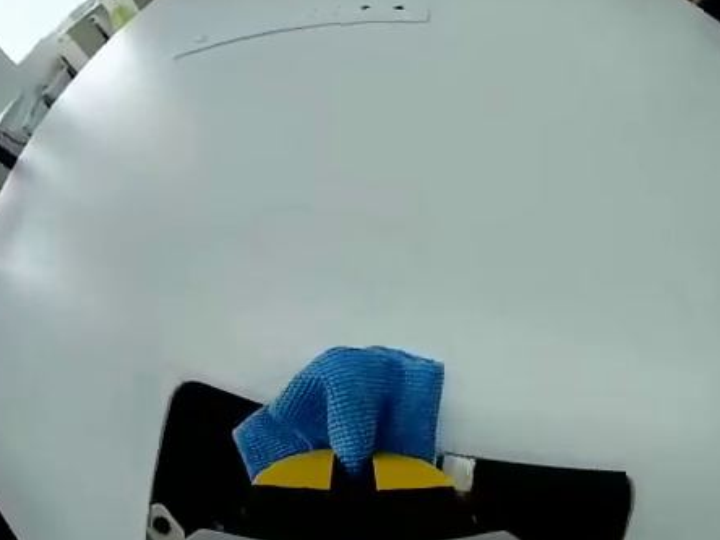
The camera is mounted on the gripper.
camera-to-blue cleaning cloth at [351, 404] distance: 0.101 metres
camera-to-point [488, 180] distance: 0.171 metres
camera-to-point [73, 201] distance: 0.247 metres
